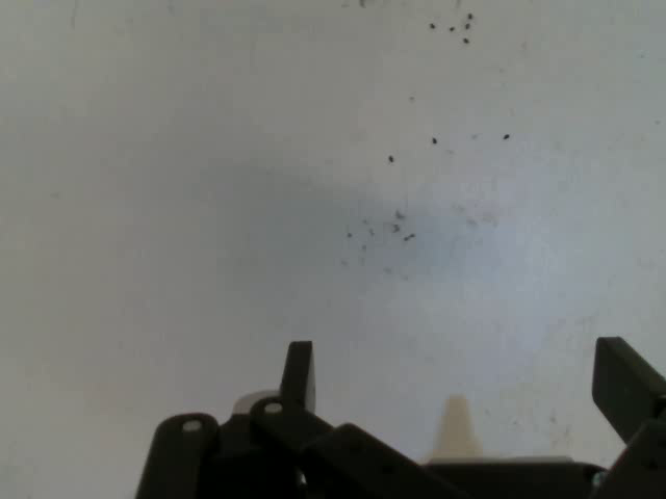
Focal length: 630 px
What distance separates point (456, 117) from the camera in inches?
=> ~12.3 inches
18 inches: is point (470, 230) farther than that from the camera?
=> nope
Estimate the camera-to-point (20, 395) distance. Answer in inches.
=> ~11.9 inches
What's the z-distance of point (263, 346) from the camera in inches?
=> ~11.8 inches
